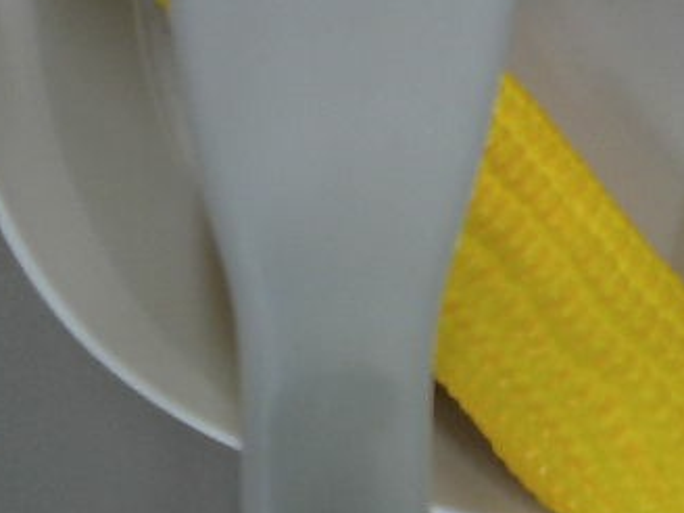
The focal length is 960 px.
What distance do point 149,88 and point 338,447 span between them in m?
0.14

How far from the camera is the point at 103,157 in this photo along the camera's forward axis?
8.50 inches

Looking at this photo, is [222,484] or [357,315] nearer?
[357,315]

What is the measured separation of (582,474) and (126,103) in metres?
0.13

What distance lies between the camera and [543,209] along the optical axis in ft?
0.58

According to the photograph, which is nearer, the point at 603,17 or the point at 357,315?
the point at 357,315

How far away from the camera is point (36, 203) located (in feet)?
0.65

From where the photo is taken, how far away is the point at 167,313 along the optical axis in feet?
0.72

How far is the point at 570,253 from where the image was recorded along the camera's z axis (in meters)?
0.18

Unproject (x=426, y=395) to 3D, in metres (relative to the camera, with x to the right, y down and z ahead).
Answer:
(0.010, 0.016, 0.116)

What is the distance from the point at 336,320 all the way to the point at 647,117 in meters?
0.12

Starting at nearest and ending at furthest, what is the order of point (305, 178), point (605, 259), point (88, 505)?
point (305, 178) < point (605, 259) < point (88, 505)

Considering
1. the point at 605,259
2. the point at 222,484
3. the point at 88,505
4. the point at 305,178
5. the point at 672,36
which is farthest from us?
the point at 88,505

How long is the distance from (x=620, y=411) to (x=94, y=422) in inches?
6.83

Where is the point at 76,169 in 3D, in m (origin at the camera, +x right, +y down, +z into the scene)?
(-0.059, -0.019, 0.210)

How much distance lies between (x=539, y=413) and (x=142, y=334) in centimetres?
8.5

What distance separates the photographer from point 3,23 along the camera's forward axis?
0.20 meters

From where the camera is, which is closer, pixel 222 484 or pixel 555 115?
pixel 555 115

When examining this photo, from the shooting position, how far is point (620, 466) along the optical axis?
0.608 feet

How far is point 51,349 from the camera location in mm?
294

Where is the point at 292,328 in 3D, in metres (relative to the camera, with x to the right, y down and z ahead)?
(-0.006, 0.008, 0.111)

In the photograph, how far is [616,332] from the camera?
17.9 centimetres
